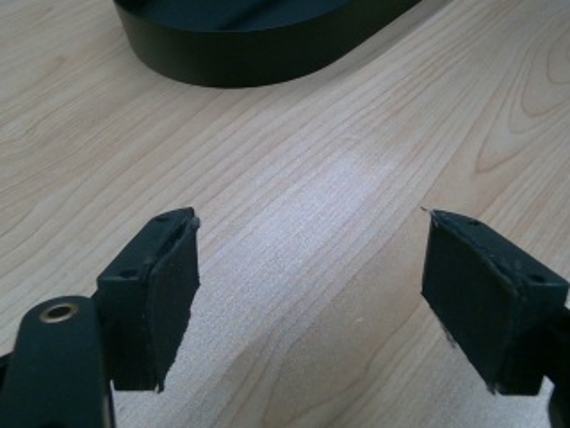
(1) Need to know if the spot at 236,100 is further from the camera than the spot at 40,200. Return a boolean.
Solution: True
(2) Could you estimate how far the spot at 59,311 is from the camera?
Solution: 0.068 m.
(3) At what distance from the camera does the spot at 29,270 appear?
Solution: 0.145 m.
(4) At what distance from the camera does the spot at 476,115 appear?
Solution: 0.182 m.
